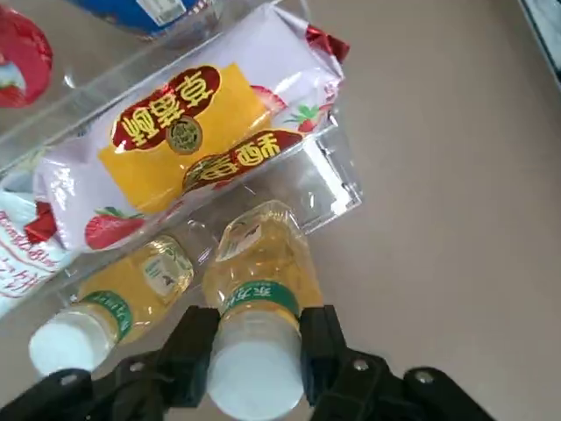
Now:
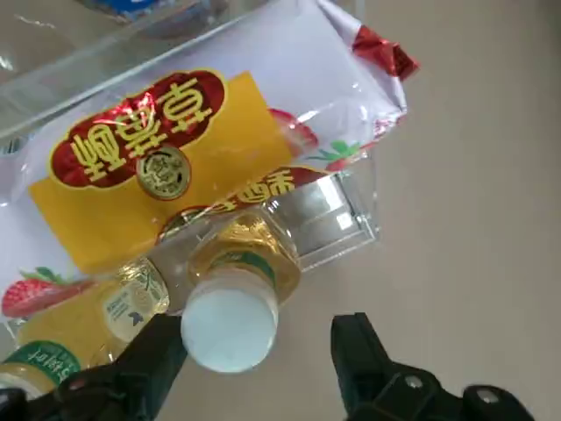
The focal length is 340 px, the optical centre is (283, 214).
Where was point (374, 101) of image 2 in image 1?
[321, 73]
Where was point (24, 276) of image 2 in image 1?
[97, 213]
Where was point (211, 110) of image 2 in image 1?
[212, 90]
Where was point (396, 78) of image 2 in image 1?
[333, 56]
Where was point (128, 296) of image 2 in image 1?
[160, 263]
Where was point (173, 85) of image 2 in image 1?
[186, 77]
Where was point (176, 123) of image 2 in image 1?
[190, 101]
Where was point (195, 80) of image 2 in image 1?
[200, 72]
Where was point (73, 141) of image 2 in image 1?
[123, 121]
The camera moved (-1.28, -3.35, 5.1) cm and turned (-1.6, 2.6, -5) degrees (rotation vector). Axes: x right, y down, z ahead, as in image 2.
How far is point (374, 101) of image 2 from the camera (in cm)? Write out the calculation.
Match in image 1: (321, 73)
Lens distortion: small
Corrected for the turn = (321, 73) rotated by (1.6, -2.6, 5) degrees = (318, 66)
Shift in x = 318 - 374 = -56 px
Pixels from centre = 318 - 283 = 35 px
Depth = (focal length × move right - pixels from centre × move ahead) / shift = (340 × (-1.28) - 35 × 5.1) / (-56) = (-435.2 - 178.5) / (-56) = -613.7 / (-56) = 11.0 cm
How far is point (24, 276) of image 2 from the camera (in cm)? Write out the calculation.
Match in image 1: (97, 213)
Lens distortion: small
Corrected for the turn = (97, 213) rotated by (1.6, -2.6, 5) degrees = (77, 186)
Shift in y = 186 - 276 = -90 px
Pixels from centre = 186 - 214 = -28 px
Depth = (focal length × move down - pixels from centre × move ahead) / shift = (340 × (-3.35) - (-28) × 5.1) / (-90) = (-1139 - (-142.8)) / (-90) = -996.2 / (-90) = 11.1 cm
